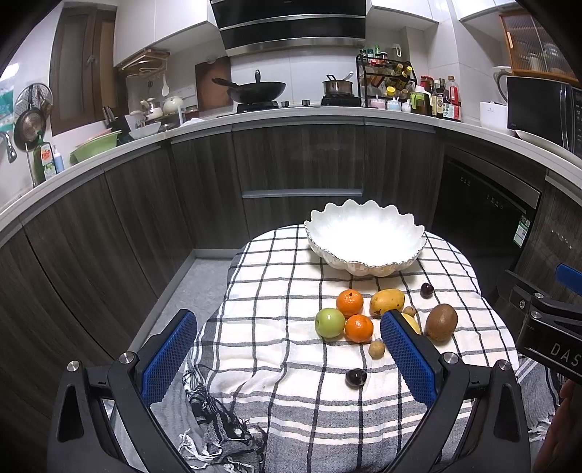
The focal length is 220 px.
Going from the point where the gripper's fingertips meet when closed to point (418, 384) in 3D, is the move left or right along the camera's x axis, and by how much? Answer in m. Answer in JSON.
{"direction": "right", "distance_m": 0.051}

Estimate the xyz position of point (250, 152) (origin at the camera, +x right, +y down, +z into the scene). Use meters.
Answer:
(-0.175, -0.439, 0.965)

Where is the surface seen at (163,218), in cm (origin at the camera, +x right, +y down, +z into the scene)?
(-64.0, -14.7, 101.3)

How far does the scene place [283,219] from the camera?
1.144m

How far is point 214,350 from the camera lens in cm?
32.1

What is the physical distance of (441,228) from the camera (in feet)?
3.010

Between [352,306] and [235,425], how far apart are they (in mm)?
259

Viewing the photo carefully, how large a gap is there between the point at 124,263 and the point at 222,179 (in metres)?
0.617

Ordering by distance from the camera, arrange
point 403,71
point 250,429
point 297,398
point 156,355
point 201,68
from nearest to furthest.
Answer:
1. point 156,355
2. point 250,429
3. point 297,398
4. point 403,71
5. point 201,68

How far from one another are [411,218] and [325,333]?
37.7cm

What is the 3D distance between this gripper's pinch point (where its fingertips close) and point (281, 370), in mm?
209

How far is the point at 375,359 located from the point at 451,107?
113.6 centimetres

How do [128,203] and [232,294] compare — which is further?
[128,203]

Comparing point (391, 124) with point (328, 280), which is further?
point (391, 124)

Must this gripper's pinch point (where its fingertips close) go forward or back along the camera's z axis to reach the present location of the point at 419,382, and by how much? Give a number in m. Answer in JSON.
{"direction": "back", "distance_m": 0.067}

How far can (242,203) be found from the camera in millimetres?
1117

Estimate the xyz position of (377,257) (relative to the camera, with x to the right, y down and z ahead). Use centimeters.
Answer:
(20.7, 2.2, 49.4)

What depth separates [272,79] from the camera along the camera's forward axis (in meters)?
1.186

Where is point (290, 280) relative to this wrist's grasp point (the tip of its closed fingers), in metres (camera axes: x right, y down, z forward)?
(0.005, 0.034, 0.328)

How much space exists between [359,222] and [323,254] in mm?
226

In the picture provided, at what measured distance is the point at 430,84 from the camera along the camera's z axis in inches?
33.34

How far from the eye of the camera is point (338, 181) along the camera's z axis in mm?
1000

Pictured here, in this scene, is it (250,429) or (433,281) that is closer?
(250,429)

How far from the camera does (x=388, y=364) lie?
278 mm

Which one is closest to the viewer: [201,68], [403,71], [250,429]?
[250,429]

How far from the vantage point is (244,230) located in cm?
120.9

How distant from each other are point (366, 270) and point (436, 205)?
863 millimetres
